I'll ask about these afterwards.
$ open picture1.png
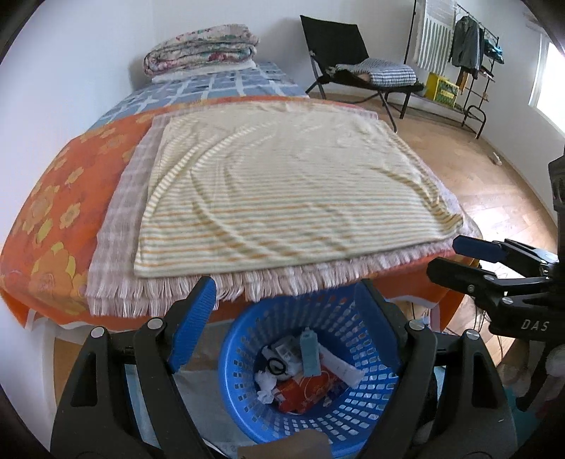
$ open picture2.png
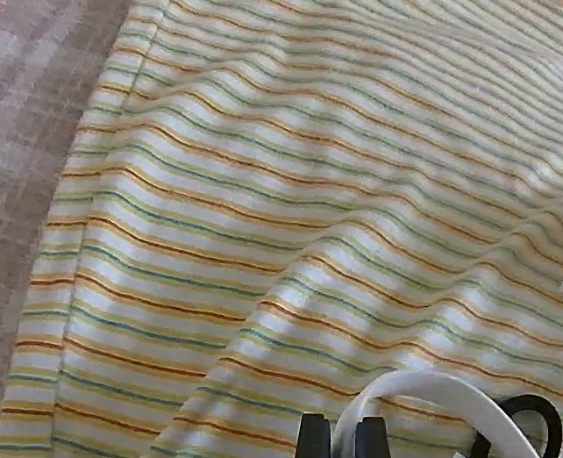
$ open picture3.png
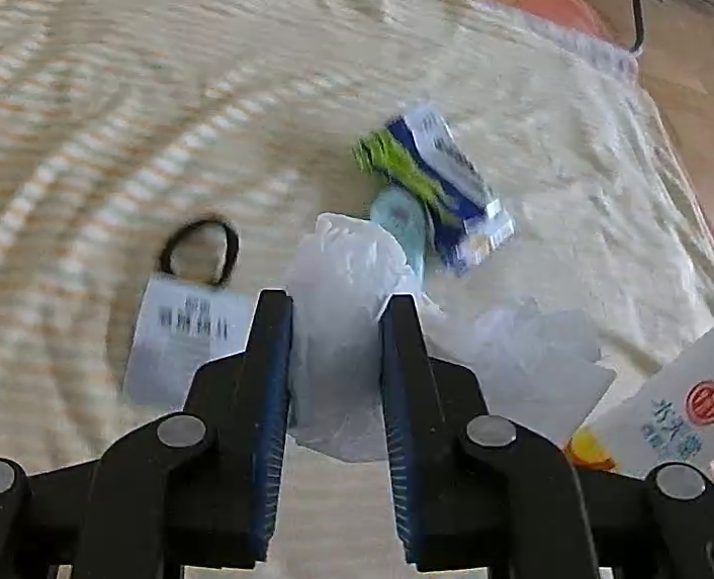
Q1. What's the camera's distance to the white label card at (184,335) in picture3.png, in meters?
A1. 0.262 m.

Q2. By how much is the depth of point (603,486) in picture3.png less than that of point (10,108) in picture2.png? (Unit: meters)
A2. 0.094 m.

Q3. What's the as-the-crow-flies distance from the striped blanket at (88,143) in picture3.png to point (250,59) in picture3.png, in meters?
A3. 0.122 m.

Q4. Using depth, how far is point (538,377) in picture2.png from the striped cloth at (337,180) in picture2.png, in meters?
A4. 0.095 m.

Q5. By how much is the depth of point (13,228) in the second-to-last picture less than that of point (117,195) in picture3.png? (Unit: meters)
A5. 0.128 m.

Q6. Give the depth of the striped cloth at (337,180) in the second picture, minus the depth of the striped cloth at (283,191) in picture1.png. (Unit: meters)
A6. -0.122 m.

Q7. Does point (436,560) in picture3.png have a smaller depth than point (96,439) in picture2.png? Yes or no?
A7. Yes.

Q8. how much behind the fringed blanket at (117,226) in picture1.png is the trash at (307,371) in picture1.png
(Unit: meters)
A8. 0.106 m.

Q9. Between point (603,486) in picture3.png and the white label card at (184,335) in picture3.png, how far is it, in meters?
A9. 0.214 m.

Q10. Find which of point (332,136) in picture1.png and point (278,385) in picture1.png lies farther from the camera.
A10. Point (332,136) in picture1.png.

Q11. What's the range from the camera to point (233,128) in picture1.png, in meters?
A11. 0.416 m.

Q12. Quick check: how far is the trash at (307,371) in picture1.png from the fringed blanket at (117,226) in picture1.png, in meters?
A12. 0.414 m.

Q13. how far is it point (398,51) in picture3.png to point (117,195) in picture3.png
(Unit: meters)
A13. 0.236 m.

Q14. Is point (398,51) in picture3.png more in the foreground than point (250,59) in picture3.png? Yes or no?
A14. No.

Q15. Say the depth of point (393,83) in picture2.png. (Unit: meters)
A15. 0.208 m.

